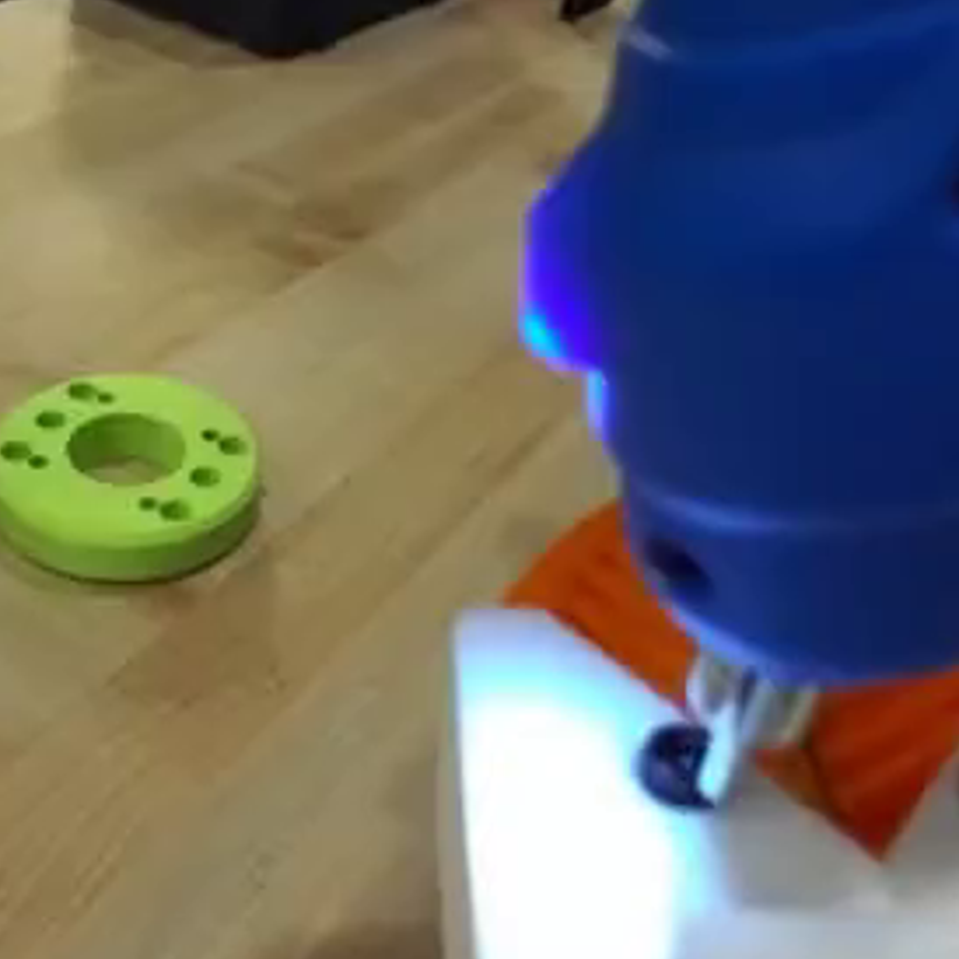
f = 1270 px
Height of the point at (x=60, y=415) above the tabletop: 0.019m
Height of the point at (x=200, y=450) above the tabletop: 0.021m
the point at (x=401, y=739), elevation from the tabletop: 0.000m
